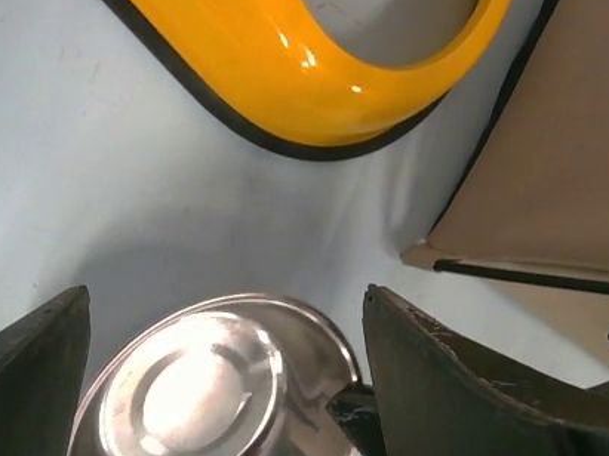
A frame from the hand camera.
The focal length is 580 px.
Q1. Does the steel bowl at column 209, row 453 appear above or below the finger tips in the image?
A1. below

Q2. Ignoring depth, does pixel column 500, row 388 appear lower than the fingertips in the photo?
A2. yes

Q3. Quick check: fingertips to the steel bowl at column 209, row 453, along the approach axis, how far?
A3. 0.9 cm

